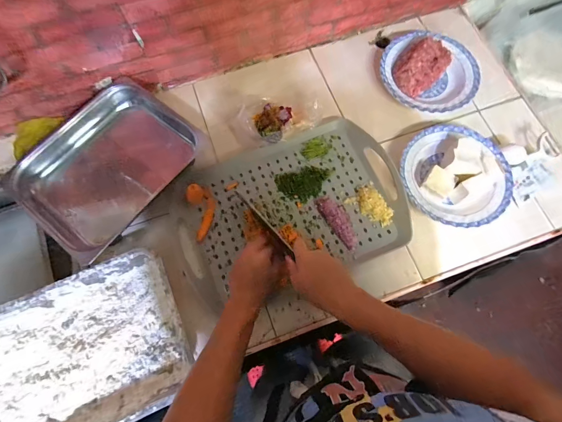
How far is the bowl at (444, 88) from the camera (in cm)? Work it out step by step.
Endpoints: (379, 72), (481, 73)
True size ≈ 22.9 cm
Size in the image = √((481 - 379)² + (73 - 72)²) = 102 px
Focal length ≈ 300 px
Depth = focal length × true size / size in the image = 300 × 22.9 / 102 = 67.4 cm
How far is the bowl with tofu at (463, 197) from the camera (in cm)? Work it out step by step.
Endpoints: (400, 175), (512, 175)
True size ≈ 22.6 cm
Size in the image = 512 - 400 = 112 px
Depth = focal length × true size / size in the image = 300 × 22.6 / 112 = 60.5 cm
